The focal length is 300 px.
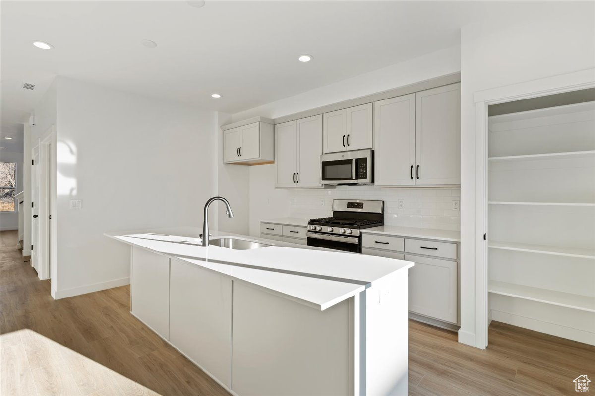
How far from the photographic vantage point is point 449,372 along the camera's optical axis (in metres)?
2.14

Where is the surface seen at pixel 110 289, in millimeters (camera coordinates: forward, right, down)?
(4066, -2502, 1233)

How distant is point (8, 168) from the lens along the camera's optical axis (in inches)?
378

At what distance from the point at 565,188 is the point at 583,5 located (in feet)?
4.50

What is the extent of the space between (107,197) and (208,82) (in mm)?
2054

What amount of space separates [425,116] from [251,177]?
10.9 feet

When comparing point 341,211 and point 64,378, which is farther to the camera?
point 341,211

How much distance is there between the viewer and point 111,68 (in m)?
3.46

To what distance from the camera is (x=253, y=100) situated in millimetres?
4707

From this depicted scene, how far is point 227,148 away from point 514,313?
4392 mm

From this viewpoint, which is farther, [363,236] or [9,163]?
[9,163]

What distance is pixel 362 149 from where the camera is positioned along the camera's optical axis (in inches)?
140

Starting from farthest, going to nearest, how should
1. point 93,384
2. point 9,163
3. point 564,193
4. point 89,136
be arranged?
point 9,163 → point 89,136 → point 564,193 → point 93,384

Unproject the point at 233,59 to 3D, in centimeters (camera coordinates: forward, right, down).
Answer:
(324, -69, -148)

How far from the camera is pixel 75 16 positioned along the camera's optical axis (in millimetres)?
2451

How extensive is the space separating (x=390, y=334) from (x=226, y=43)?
280cm

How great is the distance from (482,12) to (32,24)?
371 cm

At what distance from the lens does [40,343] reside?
2.58m

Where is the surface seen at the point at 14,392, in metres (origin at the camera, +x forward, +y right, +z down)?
(1.95, -1.82, 1.25)

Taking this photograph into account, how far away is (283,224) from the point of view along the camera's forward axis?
4191 millimetres

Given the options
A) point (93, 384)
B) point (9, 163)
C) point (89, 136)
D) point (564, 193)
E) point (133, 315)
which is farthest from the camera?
point (9, 163)

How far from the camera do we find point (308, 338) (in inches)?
58.5

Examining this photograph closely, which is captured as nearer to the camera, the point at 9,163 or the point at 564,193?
the point at 564,193
